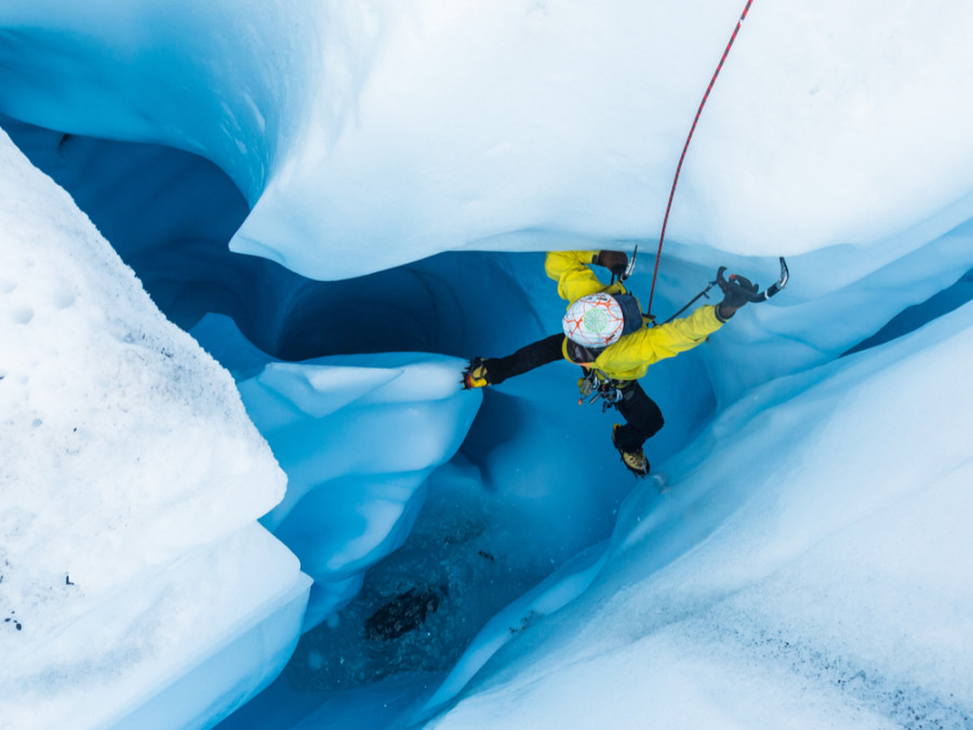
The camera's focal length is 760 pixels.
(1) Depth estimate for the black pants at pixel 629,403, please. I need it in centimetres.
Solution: 370.4 centimetres or so.
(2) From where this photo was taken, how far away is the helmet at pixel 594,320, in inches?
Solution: It's 120.0 inches away.
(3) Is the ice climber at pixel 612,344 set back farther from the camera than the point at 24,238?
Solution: Yes.
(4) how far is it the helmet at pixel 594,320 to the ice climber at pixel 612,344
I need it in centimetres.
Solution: Roughly 25.0 centimetres.
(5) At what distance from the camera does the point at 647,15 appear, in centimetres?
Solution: Looks like 216.5 centimetres.
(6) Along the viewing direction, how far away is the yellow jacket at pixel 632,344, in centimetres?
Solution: Roughly 318.5 centimetres.
